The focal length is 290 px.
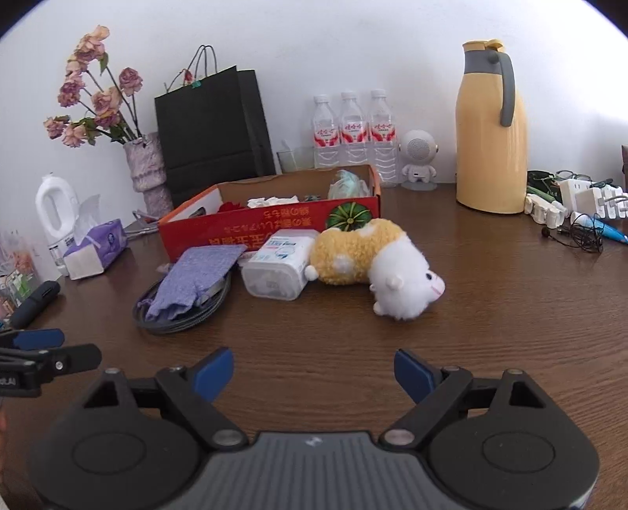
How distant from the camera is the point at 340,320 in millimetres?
266

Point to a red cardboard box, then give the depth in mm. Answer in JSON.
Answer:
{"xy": [274, 224], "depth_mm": 373}

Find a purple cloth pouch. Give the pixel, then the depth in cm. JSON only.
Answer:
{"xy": [196, 274], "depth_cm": 32.2}

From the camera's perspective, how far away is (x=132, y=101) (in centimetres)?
52.0

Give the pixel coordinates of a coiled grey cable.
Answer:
(185, 317)

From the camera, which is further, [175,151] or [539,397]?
[175,151]

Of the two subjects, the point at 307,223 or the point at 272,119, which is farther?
the point at 272,119

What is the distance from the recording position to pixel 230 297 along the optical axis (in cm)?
32.7

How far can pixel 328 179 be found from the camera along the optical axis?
549 millimetres

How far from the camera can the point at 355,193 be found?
455mm

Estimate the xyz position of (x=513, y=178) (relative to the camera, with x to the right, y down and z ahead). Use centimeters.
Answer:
(33.7, -17.8, 38.9)

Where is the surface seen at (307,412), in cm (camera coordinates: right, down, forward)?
(-0.5, 8.9, 18.8)

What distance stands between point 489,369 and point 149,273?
47.3cm

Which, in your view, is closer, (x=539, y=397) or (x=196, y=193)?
(x=539, y=397)

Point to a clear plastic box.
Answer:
[278,266]

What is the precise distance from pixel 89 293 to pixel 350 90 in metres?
0.681

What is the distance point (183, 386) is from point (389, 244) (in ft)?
0.760

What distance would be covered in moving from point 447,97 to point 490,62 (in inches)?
8.62

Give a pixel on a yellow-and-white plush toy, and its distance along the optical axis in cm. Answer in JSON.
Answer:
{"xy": [377, 266], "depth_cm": 25.9}

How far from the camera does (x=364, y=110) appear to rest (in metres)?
0.560

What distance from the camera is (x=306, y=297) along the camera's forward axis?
0.305m

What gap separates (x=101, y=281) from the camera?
1.429ft
